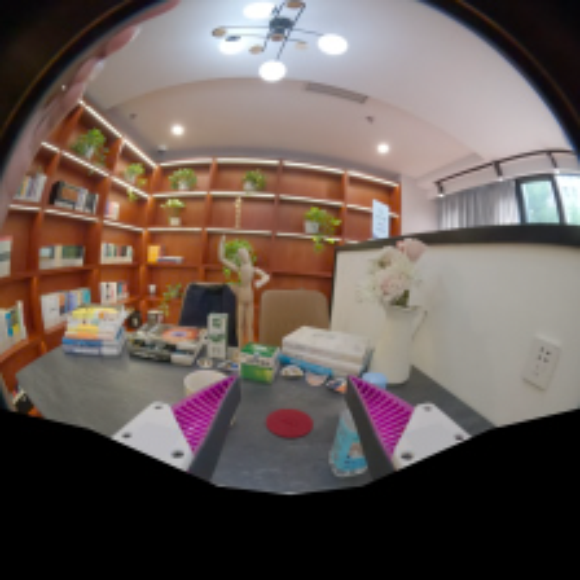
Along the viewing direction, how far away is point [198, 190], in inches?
roughly 92.4in

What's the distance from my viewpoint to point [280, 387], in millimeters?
roughly 513mm

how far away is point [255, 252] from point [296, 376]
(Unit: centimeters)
roughly 216.9cm

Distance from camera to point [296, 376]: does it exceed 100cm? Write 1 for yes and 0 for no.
0

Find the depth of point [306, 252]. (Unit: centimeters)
roughly 267.9cm

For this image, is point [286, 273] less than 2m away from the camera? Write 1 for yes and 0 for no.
0

